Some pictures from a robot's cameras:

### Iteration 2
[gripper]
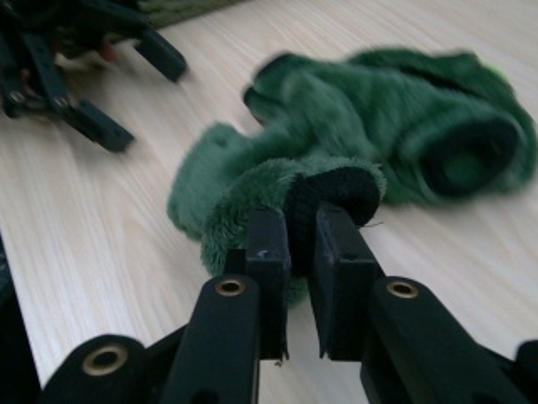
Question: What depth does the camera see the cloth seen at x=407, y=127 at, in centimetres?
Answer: 21.0 cm


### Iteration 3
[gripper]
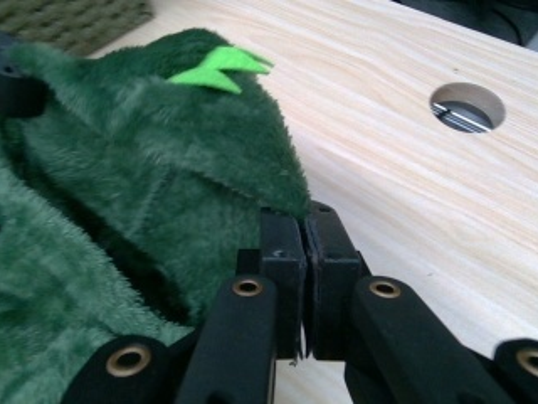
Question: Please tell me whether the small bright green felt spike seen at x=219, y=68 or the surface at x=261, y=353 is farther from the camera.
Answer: the small bright green felt spike seen at x=219, y=68

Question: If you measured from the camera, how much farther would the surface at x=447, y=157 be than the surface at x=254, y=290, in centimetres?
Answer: 17.6 cm

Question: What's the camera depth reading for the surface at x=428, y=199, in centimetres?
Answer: 22.7 cm


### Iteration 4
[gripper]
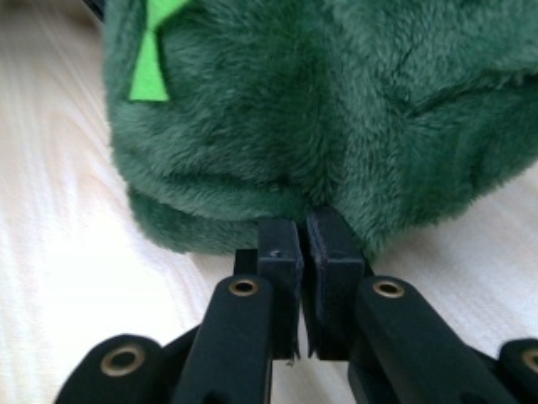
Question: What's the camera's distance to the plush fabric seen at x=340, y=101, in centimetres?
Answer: 8.1 cm

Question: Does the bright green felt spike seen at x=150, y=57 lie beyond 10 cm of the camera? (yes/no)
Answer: no

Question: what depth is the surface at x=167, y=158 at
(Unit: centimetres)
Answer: 8.1 cm


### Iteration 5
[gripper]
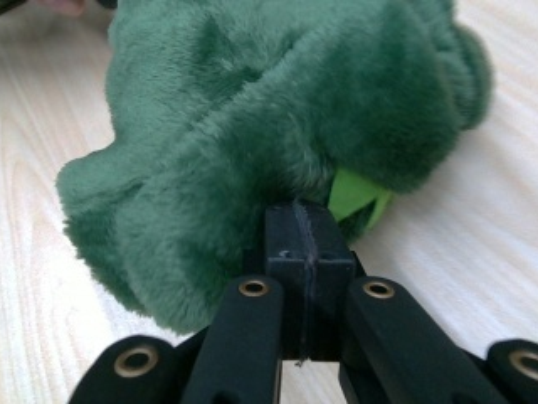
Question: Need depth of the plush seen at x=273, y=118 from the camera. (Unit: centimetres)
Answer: 11.3 cm

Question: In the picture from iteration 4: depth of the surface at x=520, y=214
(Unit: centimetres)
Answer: 12.3 cm

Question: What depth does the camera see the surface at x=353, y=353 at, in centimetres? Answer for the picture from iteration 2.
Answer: 8.0 cm

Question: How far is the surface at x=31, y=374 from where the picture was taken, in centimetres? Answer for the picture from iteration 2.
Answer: 25.4 cm

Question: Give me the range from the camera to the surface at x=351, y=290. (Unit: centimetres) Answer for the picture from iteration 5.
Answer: 7.2 cm

